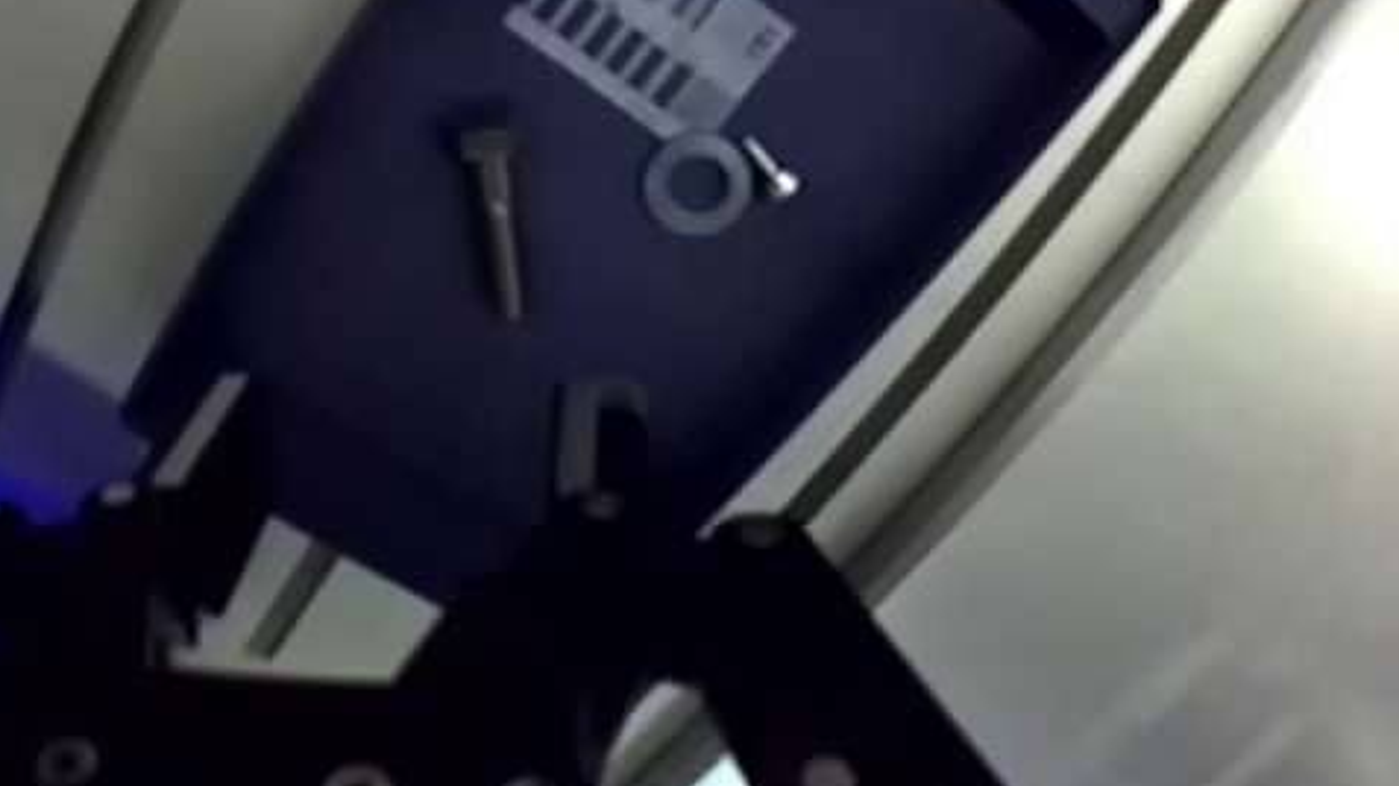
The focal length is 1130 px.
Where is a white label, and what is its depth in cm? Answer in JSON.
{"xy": [640, 16], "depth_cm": 22.6}
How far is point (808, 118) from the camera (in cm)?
23.7
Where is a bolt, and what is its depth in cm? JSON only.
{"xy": [778, 180], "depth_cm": 23.7}
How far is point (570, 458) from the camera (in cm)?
15.1
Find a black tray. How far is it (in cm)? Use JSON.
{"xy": [942, 1], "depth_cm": 22.7}
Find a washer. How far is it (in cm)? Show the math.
Location: (696, 145)
Endpoints: (643, 184), (752, 184)
Apparent span = 752 - 643 = 109 px
True span ≈ 2.3 cm
Depth = focal length · true span / apparent span = 1130 · 2.3 / 109 = 23.8 cm
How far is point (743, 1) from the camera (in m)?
0.23
